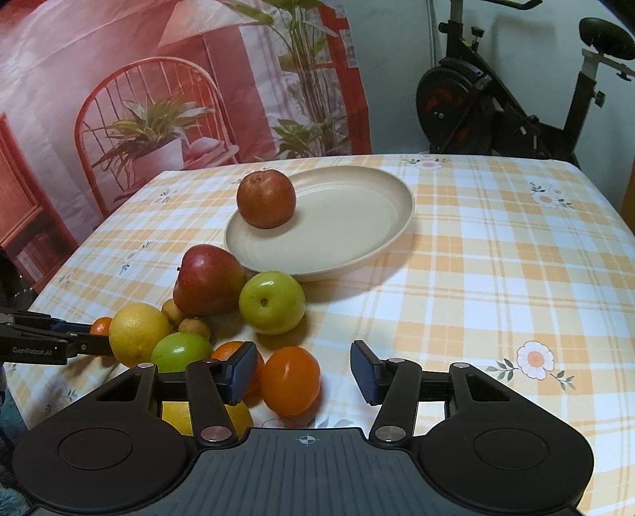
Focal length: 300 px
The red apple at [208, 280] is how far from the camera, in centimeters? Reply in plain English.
The camera sees the red apple at [208, 280] at a depth of 21 centimeters.

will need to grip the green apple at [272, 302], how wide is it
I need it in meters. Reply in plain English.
Edge to edge, the green apple at [272, 302] spans 0.05 meters.

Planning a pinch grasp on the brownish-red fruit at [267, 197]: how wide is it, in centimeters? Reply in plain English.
The brownish-red fruit at [267, 197] is approximately 6 centimeters in width.

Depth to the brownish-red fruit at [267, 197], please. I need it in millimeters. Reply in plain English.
From the viewpoint of this photo, the brownish-red fruit at [267, 197] is 295 millimeters away.

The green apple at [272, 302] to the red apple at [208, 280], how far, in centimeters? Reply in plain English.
The 3D distance between the green apple at [272, 302] and the red apple at [208, 280] comes to 5 centimeters.

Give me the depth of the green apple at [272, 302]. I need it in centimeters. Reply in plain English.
The camera is separated from the green apple at [272, 302] by 20 centimeters.

